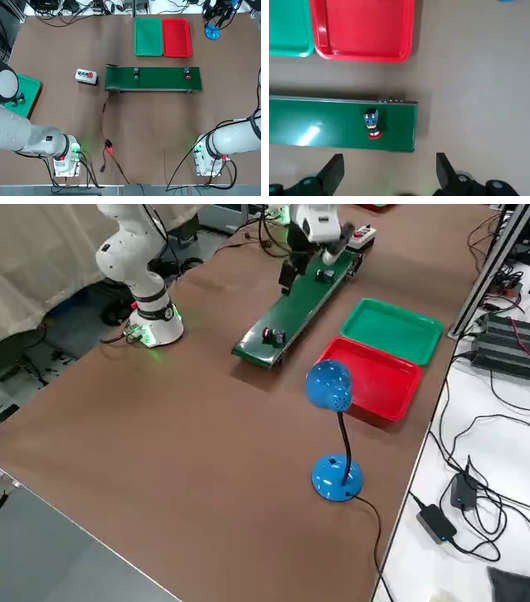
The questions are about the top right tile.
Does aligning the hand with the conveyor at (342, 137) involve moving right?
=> No
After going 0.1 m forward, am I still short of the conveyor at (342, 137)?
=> Yes
